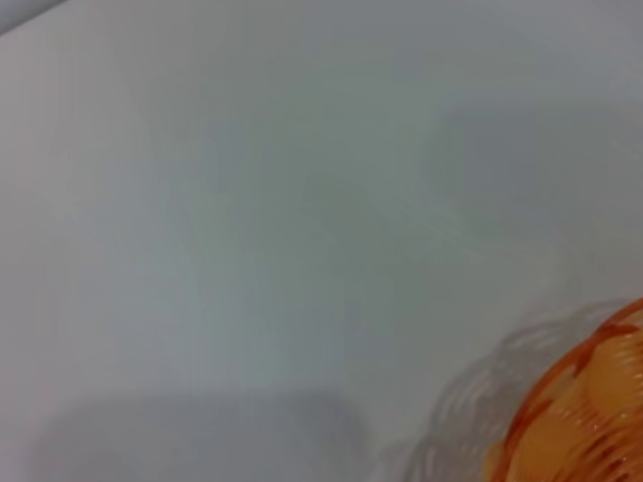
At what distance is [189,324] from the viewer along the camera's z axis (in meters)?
0.24

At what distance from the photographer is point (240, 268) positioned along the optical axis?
24.8cm

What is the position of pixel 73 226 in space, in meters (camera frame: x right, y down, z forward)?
(-0.092, -0.005, 0.254)

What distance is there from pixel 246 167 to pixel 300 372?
0.281ft

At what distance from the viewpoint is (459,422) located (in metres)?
0.23

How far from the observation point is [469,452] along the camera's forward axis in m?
0.22

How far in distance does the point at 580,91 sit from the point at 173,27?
0.18 meters

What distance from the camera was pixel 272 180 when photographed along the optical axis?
10.45 inches

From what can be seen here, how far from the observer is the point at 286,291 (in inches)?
9.62

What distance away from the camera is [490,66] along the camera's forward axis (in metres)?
0.30

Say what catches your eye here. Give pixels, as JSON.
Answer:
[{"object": "basket", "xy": [602, 437]}]

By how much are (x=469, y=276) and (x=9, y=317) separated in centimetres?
16.3

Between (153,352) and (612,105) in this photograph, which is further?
(612,105)

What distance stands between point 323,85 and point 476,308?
11.3cm

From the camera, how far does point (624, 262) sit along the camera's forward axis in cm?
25.5

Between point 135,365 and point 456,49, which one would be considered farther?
point 456,49

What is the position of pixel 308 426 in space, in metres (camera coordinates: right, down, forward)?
(-0.004, 0.061, 0.223)
